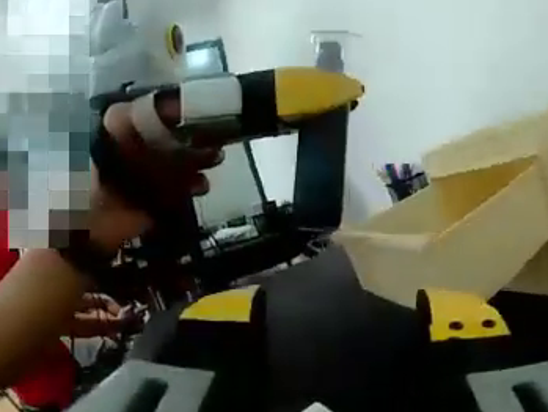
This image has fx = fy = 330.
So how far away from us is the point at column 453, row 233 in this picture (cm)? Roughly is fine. 16
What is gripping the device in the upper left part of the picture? It is a person's hand.
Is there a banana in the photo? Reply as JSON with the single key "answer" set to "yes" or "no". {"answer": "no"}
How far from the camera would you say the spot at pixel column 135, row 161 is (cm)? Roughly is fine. 20
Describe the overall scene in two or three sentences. An indoor workspace is seen from a gripper-mounted camera, with a plain pale wall behind it. A person's hand holds a black, white and yellow device on the left, and a cream-coloured open container stands on the right. A screen and some cluttered items are visible in the background.
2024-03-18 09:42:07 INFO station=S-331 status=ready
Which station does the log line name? S-331
